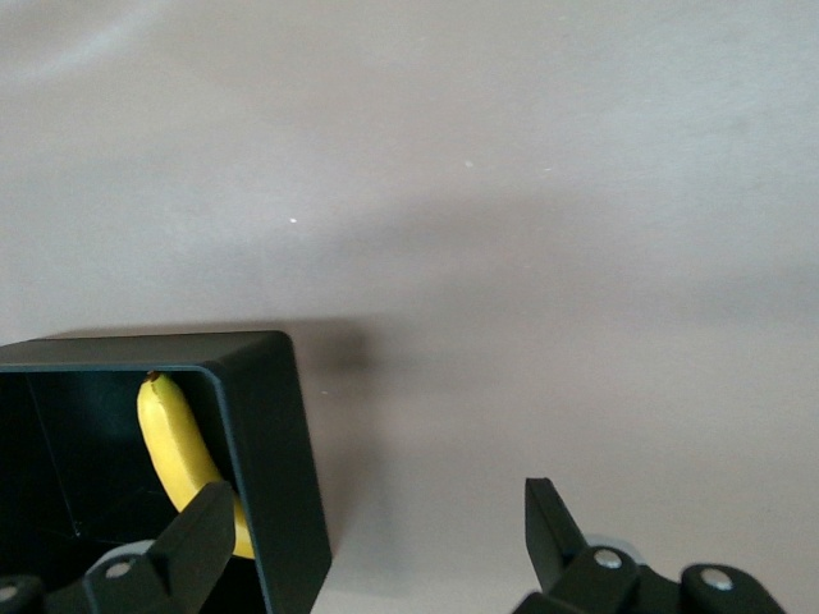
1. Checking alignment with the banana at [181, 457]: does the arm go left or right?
Left for the banana at [181, 457].
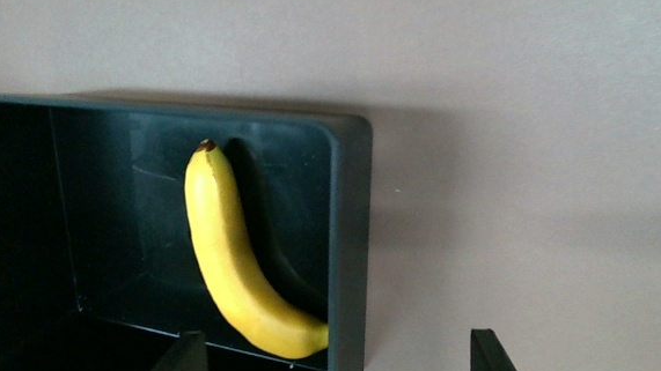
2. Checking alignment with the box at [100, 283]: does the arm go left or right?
Left for the box at [100, 283].
